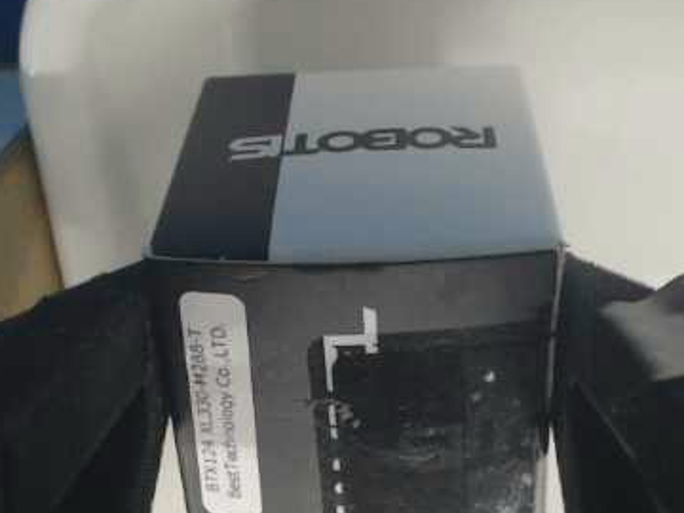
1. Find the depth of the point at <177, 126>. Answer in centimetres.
21 centimetres
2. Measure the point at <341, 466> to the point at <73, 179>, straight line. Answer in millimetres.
65 millimetres
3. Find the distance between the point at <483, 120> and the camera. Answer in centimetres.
16 centimetres
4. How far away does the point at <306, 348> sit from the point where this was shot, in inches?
6 inches
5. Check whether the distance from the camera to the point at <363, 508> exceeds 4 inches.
Yes
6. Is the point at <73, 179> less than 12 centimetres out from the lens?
No
